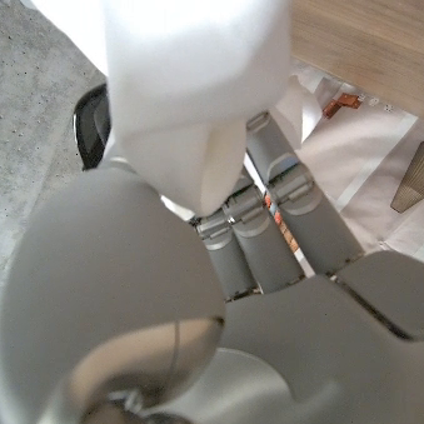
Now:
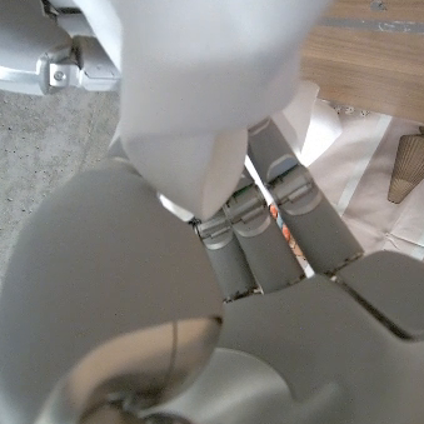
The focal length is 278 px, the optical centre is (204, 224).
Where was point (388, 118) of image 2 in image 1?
[413, 118]
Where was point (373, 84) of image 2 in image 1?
[406, 72]
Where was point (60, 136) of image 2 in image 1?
[64, 62]
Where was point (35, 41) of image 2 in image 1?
out of view
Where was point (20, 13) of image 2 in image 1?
out of view
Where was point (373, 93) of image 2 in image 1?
[403, 83]
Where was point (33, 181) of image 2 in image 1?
[28, 103]
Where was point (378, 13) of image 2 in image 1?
out of view
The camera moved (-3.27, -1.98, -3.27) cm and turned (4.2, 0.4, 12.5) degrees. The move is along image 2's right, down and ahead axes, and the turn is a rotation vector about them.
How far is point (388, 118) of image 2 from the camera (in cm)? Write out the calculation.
Match in image 1: (413, 118)
Lens distortion: small, but non-square pixels can throw off triangulation
Depth by eye ≈ 52.8 cm
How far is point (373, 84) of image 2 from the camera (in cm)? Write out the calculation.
Match in image 1: (406, 72)
Lens distortion: small, but non-square pixels can throw off triangulation
Depth by eye ≈ 44.0 cm
